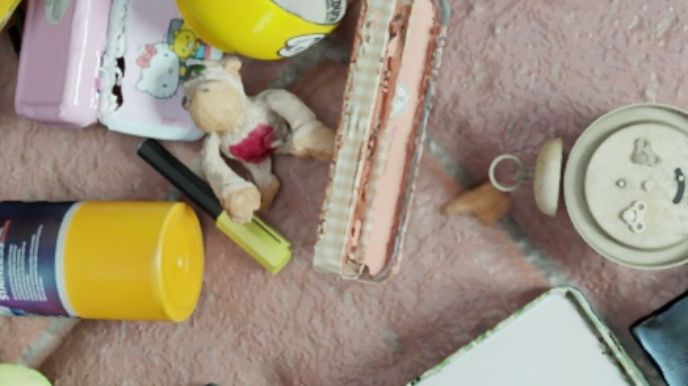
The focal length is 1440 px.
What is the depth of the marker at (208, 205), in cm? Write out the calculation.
Edges: (144, 140), (287, 264)
Physical size across the line of sight ≈ 12.2 cm
Size in the image = √((287 - 144)² + (264 - 140)²) = 189 px
Depth = focal length × physical size / size in the image = 1440 × 12.2 / 189 = 93.0 cm
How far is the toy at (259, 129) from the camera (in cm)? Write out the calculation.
Edges: (184, 83), (276, 195)
Physical size across the line of sight ≈ 9.0 cm
Size in the image = √((276 - 184)² + (195 - 83)²) = 145 px
Depth = focal length × physical size / size in the image = 1440 × 9.0 / 145 = 89.4 cm
